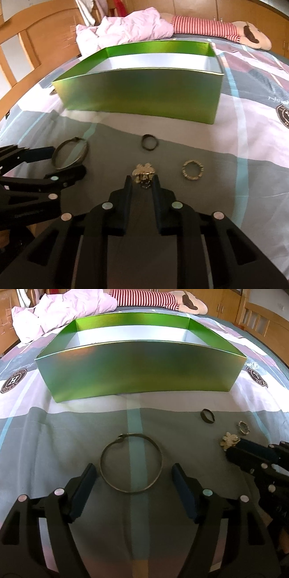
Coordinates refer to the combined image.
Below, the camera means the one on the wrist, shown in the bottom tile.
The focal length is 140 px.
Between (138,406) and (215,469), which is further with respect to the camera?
(138,406)

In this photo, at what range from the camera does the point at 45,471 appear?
107 millimetres

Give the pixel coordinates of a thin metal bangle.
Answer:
(131, 491)

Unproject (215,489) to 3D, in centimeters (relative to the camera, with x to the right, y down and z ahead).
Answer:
(7.3, 5.6, 11.6)

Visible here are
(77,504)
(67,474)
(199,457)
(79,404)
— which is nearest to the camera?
(77,504)

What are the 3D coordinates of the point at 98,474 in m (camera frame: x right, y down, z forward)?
(-0.042, 0.038, 0.116)

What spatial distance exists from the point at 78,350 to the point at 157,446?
12.4 cm

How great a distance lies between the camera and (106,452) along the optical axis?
128 mm

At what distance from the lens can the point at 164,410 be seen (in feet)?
0.52

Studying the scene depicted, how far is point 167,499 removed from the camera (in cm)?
11.0

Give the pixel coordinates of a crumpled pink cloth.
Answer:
(62, 308)

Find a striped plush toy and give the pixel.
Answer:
(145,297)

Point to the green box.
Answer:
(138, 371)

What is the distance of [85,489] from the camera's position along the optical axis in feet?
0.28

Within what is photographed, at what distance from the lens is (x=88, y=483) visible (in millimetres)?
92

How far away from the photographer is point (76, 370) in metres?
0.12

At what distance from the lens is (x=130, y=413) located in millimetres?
153

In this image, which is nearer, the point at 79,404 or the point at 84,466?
the point at 84,466

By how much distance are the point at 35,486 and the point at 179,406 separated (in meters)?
0.19

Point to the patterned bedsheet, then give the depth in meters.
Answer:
(22, 427), 0.130 meters

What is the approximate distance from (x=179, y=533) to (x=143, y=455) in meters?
0.08

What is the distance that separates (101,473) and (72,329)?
0.28 meters
